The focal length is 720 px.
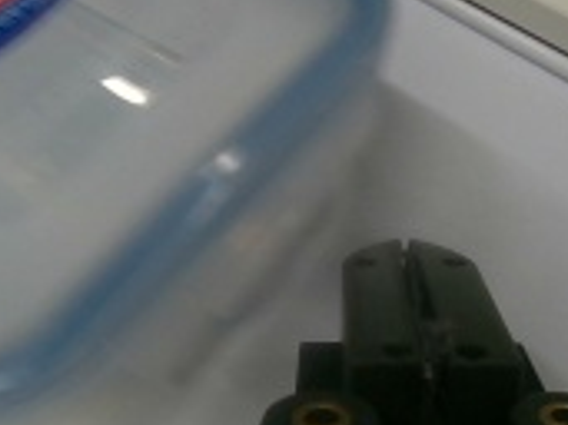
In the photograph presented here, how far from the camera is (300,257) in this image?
141 millimetres

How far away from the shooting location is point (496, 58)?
166 mm

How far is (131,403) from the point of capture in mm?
126

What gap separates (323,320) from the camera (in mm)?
133

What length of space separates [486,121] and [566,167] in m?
0.020

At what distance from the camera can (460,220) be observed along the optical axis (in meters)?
0.143

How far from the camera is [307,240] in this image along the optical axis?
0.469 ft

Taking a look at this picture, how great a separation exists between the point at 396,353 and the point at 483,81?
101 millimetres

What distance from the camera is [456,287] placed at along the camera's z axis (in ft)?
0.290

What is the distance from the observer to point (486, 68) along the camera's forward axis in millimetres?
165

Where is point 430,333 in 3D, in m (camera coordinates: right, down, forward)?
(0.017, 0.014, 0.081)

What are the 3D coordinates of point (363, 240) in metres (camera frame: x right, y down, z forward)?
(0.016, 0.006, 0.142)

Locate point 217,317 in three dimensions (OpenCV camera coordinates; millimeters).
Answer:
(-12, 20, 135)

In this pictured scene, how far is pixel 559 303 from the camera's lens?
0.430 feet
